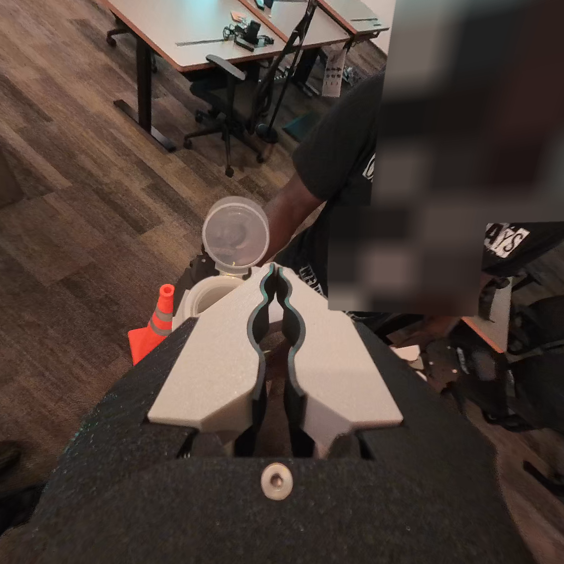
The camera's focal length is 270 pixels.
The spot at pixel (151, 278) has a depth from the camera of 1.58 meters.
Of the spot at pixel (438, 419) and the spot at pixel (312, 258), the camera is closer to the spot at pixel (438, 419).
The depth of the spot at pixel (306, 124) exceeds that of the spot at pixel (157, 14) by 1.44 meters.
